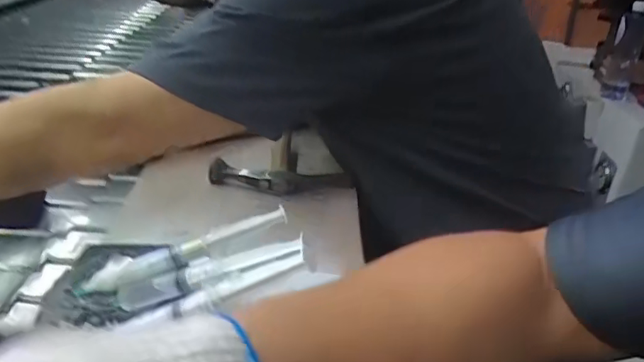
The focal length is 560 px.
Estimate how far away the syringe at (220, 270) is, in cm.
37.5
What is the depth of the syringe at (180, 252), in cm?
41.9
